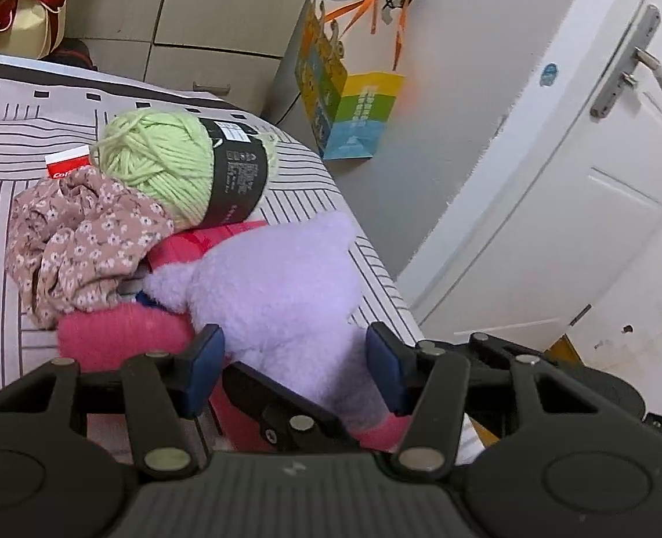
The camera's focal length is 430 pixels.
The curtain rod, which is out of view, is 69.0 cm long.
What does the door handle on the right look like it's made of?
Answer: It looks like it's made of metal with a silvery finish.
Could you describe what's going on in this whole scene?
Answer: A dark gripper reaches toward a soft purple plush item lying among fuzzy pink things on a striped cloth surface. A skein of yarn and a bunched-up piece of fabric sit just behind it. In the background there are drawers or cabinets, a colourful gift bag against a wall, and a white door.
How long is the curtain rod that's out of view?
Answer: 69.0 cm
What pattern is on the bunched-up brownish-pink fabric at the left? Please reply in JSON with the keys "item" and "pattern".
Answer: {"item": "bunched-up brownish-pink fabric", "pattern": "small white flowers"}
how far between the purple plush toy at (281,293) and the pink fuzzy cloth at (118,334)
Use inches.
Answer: 3.1
